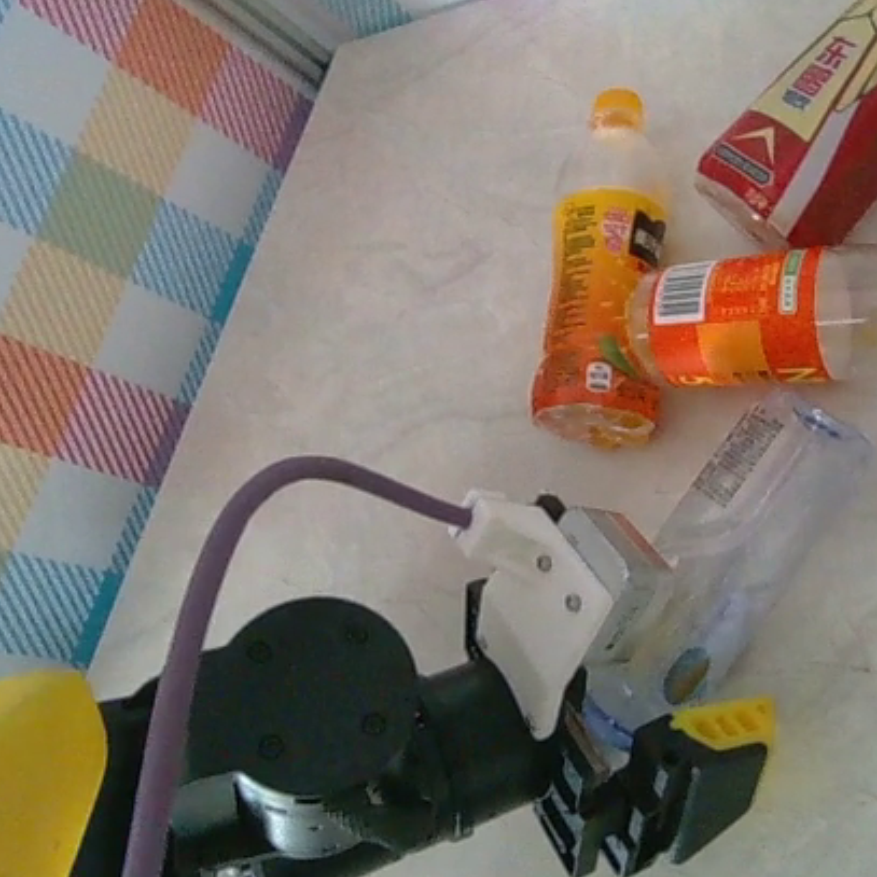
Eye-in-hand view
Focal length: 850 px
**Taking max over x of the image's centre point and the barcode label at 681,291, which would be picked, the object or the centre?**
the object

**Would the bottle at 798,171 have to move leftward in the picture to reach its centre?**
yes

